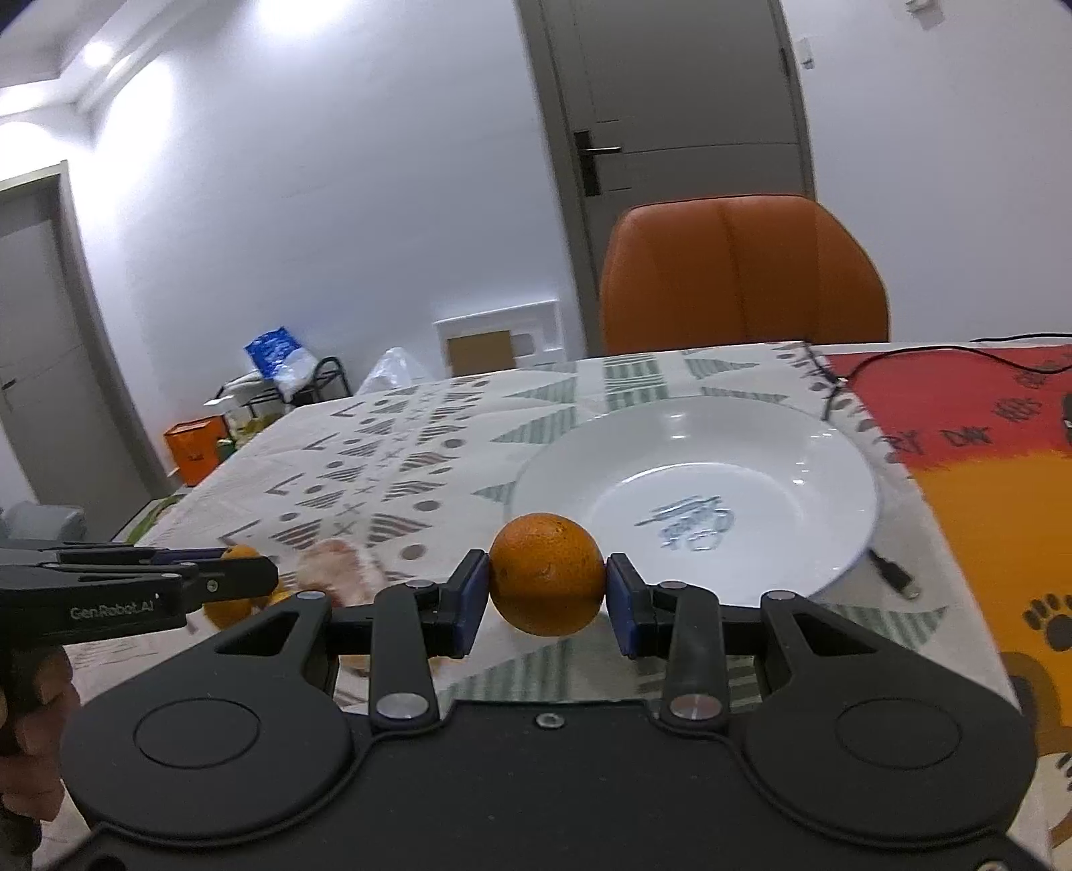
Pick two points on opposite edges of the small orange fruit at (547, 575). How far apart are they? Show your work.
True size ≈ 3.4 cm
Opposite edges: (547, 513), (547, 636)
Apparent size = 636 - 513 = 123 px
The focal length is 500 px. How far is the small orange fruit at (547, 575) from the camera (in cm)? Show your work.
Depth = focal length · true size / apparent size = 500 · 3.4 / 123 = 13.8 cm
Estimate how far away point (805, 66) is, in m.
1.110
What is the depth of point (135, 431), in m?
1.999
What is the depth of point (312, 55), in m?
1.315
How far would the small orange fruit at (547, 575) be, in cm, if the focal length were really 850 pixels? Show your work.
Depth = focal length · true size / apparent size = 850 · 3.4 / 123 = 23.5 cm
